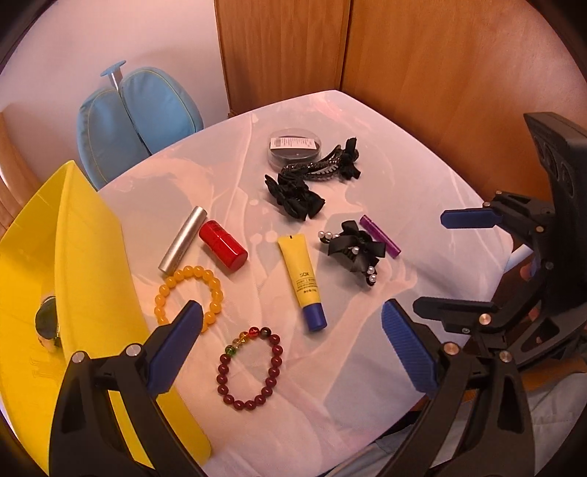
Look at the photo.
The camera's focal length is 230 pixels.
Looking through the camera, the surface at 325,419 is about 151mm away.
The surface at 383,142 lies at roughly 331mm from the camera.
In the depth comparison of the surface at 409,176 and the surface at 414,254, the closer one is the surface at 414,254.
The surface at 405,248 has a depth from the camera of 236mm.
